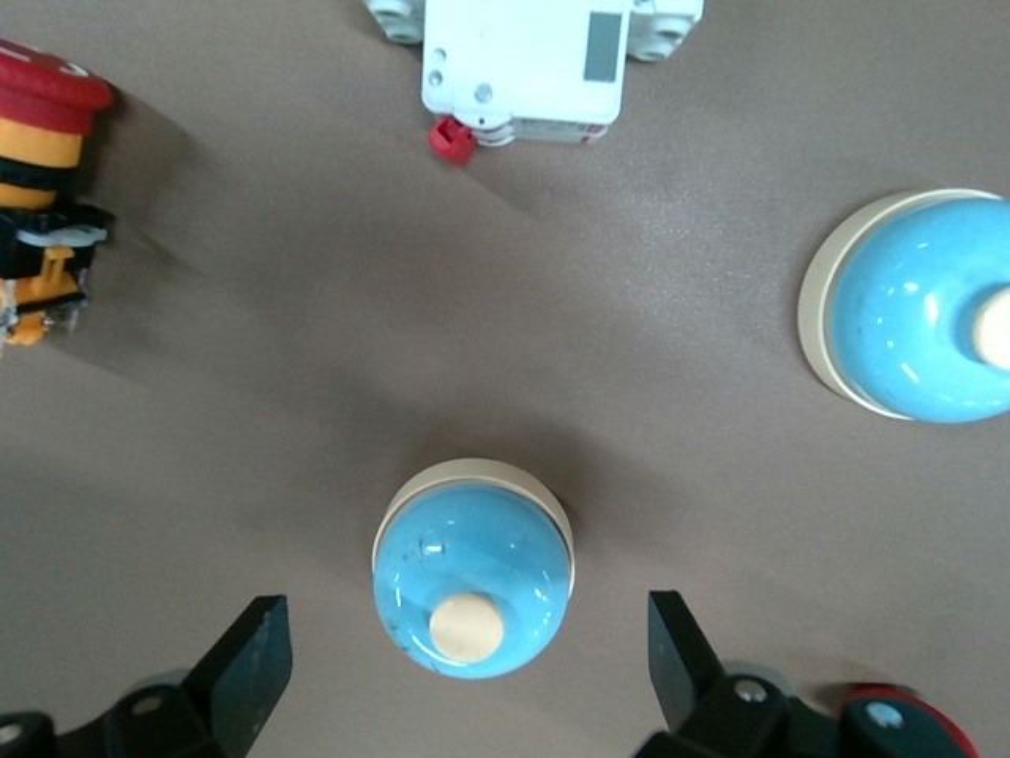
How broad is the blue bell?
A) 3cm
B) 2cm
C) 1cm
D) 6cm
D) 6cm
